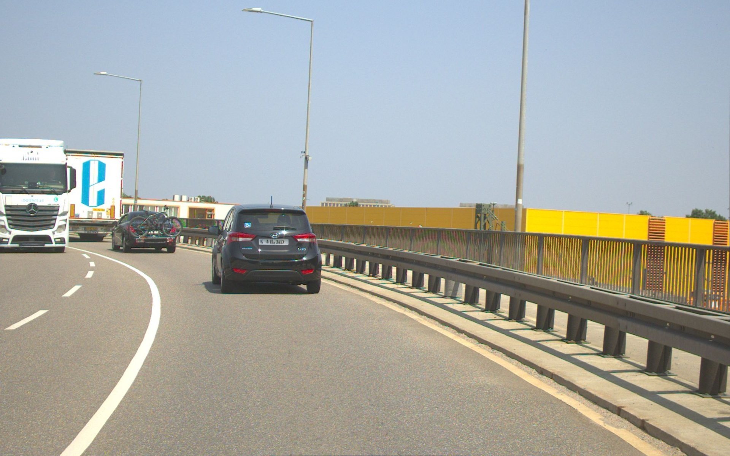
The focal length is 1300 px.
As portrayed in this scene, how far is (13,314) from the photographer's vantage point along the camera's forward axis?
17505mm

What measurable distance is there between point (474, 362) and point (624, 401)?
3041mm

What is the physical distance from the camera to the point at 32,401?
32.5 feet

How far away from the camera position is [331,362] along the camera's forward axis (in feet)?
41.4

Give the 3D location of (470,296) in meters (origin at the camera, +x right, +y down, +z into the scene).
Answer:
(1.67, 1.13, 20.09)

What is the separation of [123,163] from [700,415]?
161 feet

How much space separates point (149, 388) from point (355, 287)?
1340cm

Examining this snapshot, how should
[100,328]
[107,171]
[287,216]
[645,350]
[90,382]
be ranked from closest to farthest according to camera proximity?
[90,382]
[645,350]
[100,328]
[287,216]
[107,171]

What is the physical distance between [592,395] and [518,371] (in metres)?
1.71

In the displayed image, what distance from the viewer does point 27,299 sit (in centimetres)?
2037

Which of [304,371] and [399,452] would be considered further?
[304,371]

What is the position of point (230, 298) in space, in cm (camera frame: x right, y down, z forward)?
(-211, 120, 2085)

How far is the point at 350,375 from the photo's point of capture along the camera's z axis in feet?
38.4

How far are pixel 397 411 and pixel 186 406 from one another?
161cm

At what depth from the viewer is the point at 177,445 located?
8.34 meters

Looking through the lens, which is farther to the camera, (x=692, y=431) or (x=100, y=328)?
(x=100, y=328)

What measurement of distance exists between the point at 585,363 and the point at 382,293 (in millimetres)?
10161

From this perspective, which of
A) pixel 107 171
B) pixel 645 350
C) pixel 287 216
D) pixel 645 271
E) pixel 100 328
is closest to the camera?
pixel 645 350

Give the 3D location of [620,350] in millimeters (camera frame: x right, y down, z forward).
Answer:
(2493, 1216, 12588)

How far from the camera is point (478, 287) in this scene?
63.0ft

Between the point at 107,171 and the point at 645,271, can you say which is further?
the point at 107,171

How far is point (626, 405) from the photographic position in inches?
381

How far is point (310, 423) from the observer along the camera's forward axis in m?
9.05
